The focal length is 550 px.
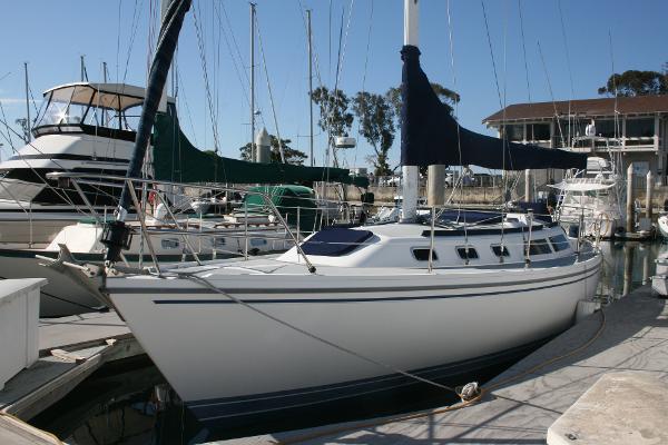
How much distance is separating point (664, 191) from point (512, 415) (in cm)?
3450

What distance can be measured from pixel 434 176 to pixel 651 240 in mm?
21345

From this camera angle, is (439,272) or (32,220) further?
(32,220)

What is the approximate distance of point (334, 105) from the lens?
12906 millimetres

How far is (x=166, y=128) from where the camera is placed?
9.75 metres

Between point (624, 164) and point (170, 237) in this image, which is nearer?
point (170, 237)

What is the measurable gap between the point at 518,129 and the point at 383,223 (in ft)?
118

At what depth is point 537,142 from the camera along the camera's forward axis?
36.8 meters

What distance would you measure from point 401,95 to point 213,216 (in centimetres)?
777

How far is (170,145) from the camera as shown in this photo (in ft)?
32.2

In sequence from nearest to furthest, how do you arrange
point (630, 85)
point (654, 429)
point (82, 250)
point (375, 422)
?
1. point (654, 429)
2. point (375, 422)
3. point (82, 250)
4. point (630, 85)

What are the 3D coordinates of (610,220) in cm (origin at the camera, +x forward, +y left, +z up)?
(2564, -1282, 8)

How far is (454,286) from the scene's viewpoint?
6.14m

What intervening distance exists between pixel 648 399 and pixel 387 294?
2.72 m

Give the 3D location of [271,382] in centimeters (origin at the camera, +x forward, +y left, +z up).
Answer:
(548, 62, -158)

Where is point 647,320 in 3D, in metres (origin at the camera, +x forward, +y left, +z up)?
(8.63, -4.89, -1.54)

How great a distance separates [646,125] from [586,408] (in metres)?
41.7

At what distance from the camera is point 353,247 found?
22.1 ft

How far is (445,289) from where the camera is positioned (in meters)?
6.07

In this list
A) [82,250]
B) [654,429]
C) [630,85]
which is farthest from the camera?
[630,85]

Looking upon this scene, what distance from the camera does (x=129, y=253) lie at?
427 inches

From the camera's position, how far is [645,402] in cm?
336

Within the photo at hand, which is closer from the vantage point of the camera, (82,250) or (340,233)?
(340,233)
